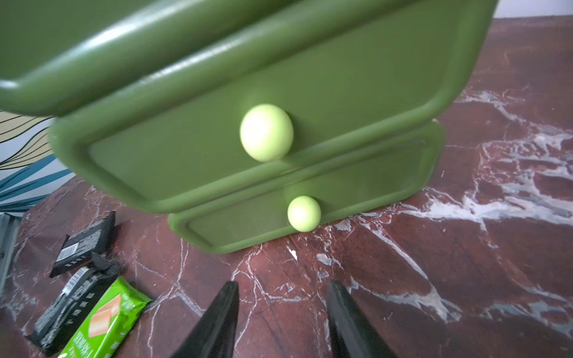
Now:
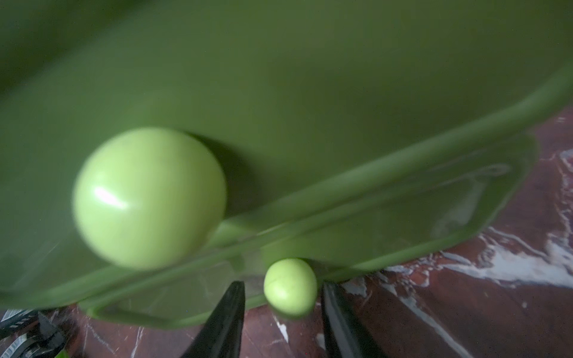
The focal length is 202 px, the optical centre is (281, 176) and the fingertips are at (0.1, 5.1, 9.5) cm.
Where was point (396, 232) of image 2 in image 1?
[370, 182]
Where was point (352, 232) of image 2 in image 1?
[344, 179]
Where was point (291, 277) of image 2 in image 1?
[306, 205]
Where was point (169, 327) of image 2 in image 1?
[214, 251]
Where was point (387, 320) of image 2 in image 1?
[363, 243]
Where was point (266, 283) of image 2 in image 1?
[289, 210]
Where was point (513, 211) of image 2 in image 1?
[447, 178]
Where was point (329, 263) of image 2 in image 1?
[328, 204]
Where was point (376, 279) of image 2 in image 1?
[357, 221]
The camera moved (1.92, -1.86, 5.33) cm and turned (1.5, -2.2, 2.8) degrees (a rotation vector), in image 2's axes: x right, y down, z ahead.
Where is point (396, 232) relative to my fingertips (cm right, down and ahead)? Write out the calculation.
In image 1: (370, 182)
Lens distortion: small
With the camera's turn undone = (370, 182) rotated by (-1.5, 2.2, -2.8) degrees = (380, 183)
Parallax in y = 183 - 232 = -49 px
Pixels from centre = 183 - 176 = 7 px
Depth = (focal length × move down - pixels from centre × move ahead) / parallax = (202 × (-1.86) - 7 × 5.33) / (-49) = (-375.72 - 37.31) / (-49) = -413.03 / (-49) = 8.4 cm
Right of the camera = (x - centre x) × depth / focal length = (396 - 281) × 8.4 / 202 = 4.8 cm
Down from the camera = (y - centre y) × depth / focal length = (232 - 176) × 8.4 / 202 = 2.3 cm
From the fingertips = (right, down, depth) - fingertips = (4.8, 2.3, 8.4) - (0.1, 5.1, 9.5) = (4.7, -2.8, -1.1) cm
Is that point where the fingertips would close? no
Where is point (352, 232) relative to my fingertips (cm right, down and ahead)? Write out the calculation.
In image 1: (344, 179)
Lens distortion: small
With the camera's turn undone = (344, 179) rotated by (-1.5, 2.2, -2.8) degrees = (353, 181)
Parallax in y = 181 - 232 = -51 px
Pixels from centre = 181 - 176 = 5 px
Depth = (focal length × move down - pixels from centre × move ahead) / parallax = (202 × (-1.86) - 5 × 5.33) / (-51) = (-375.72 - 26.65) / (-51) = -402.37 / (-51) = 7.9 cm
Right of the camera = (x - centre x) × depth / focal length = (352 - 281) × 7.9 / 202 = 2.8 cm
Down from the camera = (y - centre y) × depth / focal length = (232 - 176) × 7.9 / 202 = 2.2 cm
From the fingertips = (right, down, depth) - fingertips = (2.8, 2.2, 7.9) - (0.1, 5.1, 9.5) = (2.7, -2.9, -1.6) cm
Is that point where the fingertips would close? no
